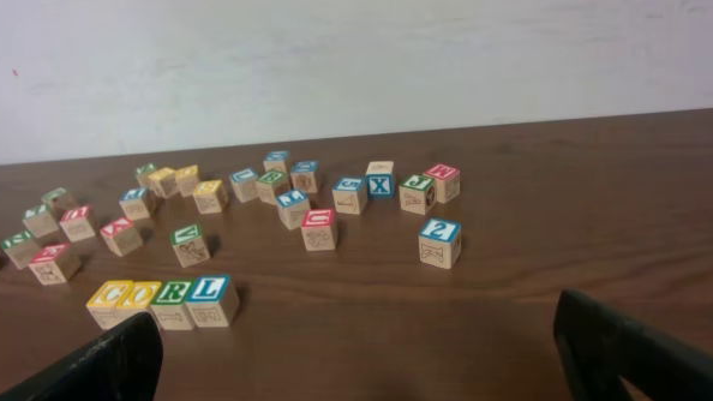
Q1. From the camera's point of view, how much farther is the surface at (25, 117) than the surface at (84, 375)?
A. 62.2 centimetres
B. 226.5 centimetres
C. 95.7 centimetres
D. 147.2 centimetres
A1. A

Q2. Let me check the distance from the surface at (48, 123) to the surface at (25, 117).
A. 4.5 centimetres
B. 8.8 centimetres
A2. A

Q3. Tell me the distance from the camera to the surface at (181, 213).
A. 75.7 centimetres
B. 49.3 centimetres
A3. B

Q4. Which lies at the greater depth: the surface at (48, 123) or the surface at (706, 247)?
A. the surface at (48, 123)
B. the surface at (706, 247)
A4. A

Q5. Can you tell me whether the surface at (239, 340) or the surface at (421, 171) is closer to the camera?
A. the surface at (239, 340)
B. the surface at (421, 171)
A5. A

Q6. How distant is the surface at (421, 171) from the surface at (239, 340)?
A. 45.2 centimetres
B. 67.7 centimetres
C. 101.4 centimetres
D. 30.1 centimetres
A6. D

